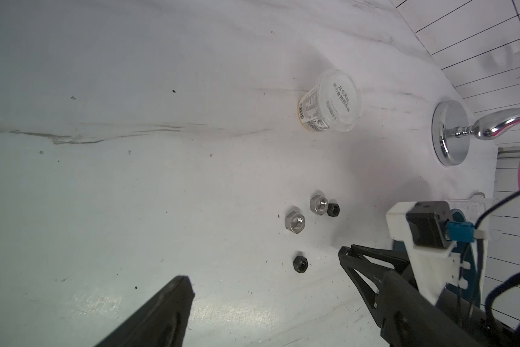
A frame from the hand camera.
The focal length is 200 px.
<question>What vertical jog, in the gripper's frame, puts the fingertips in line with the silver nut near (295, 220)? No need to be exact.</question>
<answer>10 centimetres down</answer>
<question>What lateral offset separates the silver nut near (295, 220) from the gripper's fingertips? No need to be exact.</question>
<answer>2 centimetres right</answer>
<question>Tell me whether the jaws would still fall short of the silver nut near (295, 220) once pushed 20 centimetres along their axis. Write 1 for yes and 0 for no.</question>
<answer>0</answer>
